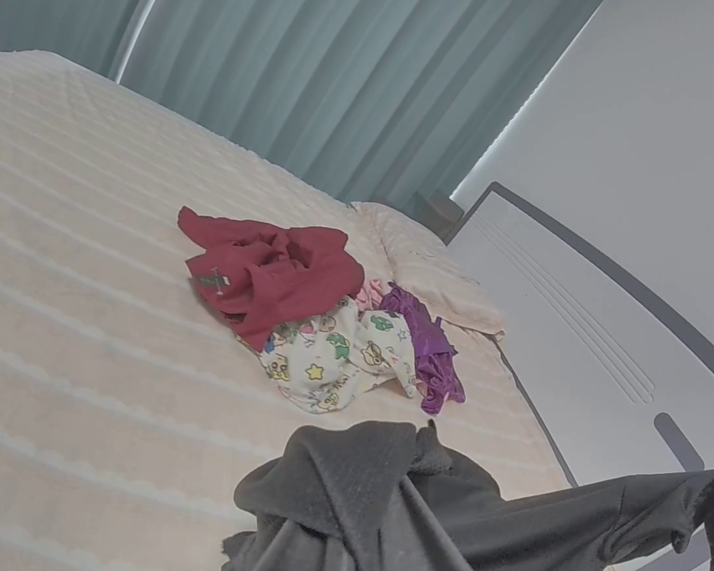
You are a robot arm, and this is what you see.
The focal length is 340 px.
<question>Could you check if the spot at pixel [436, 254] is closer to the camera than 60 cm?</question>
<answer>Nope</answer>
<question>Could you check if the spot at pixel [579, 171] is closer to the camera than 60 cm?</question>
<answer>Nope</answer>
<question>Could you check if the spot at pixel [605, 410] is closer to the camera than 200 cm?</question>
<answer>Yep</answer>
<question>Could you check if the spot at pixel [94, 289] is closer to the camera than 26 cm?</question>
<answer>Nope</answer>
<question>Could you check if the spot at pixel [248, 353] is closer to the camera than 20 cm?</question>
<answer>Nope</answer>
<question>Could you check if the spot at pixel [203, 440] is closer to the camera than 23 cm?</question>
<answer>Nope</answer>
